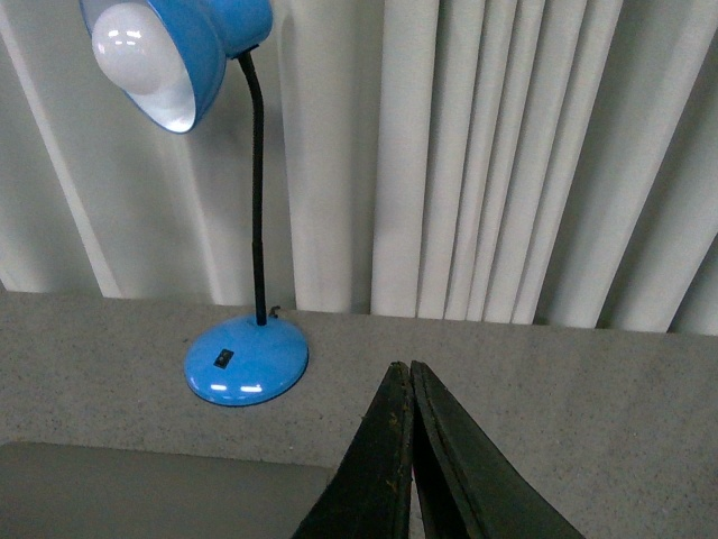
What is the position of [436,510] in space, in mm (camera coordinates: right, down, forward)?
(14, 41, 78)

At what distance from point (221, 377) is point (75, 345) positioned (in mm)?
216

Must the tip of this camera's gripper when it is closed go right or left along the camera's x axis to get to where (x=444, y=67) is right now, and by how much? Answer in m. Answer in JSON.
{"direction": "right", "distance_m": 0.071}

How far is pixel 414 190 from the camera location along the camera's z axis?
0.483m

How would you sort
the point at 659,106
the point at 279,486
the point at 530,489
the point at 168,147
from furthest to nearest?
the point at 168,147
the point at 659,106
the point at 279,486
the point at 530,489

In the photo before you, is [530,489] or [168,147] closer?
[530,489]

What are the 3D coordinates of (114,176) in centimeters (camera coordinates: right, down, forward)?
(-30.0, -12.0, 54.3)

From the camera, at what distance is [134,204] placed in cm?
57.7

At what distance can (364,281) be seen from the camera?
612 millimetres

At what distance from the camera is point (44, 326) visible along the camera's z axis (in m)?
0.570

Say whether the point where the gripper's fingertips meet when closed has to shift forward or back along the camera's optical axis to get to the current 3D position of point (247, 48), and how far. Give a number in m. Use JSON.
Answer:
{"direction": "forward", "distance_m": 0.270}

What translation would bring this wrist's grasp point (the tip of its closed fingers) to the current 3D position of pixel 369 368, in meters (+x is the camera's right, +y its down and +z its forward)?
(0.003, 0.085, 0.413)

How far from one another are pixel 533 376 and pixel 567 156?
0.796 ft

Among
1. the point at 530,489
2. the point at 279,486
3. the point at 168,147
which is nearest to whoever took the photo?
the point at 530,489

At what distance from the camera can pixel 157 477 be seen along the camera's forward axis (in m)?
0.386

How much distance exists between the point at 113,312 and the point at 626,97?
65.7 centimetres

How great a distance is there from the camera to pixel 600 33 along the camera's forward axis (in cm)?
38.7

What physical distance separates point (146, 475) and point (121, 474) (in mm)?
22

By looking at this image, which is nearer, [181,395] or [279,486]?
[279,486]

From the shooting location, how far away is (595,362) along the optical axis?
0.528m

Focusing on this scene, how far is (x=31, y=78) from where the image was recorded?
17.61 inches

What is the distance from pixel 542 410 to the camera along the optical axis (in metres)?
0.464

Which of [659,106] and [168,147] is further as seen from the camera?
[168,147]

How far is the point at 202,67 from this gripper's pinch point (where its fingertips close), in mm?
286

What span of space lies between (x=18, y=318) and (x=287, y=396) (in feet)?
1.303

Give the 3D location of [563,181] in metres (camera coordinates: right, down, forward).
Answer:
(0.213, -0.098, 0.465)

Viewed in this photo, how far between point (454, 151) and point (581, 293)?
260 millimetres
